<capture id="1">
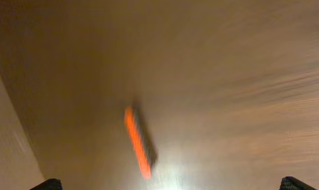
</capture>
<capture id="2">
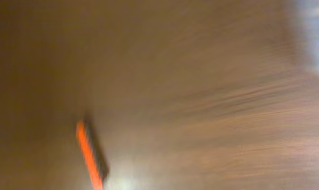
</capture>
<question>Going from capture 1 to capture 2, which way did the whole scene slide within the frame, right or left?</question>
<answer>Left</answer>
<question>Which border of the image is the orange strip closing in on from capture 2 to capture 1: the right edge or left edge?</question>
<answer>Right edge</answer>
